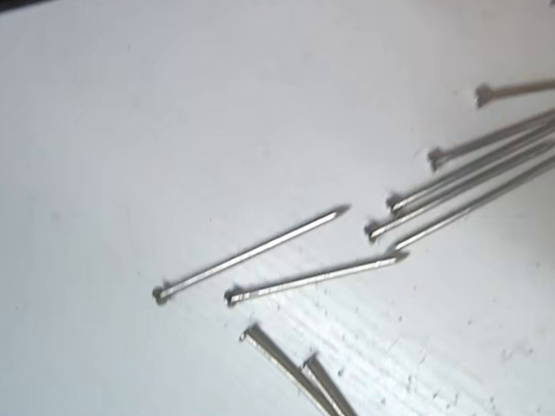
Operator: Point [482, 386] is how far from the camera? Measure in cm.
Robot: 18.1 cm
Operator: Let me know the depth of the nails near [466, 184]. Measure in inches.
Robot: 7.0 in
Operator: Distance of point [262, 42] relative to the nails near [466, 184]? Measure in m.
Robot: 0.093 m
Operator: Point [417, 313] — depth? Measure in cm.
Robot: 19.0 cm
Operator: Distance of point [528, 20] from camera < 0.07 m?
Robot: No
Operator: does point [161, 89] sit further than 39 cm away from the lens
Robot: No
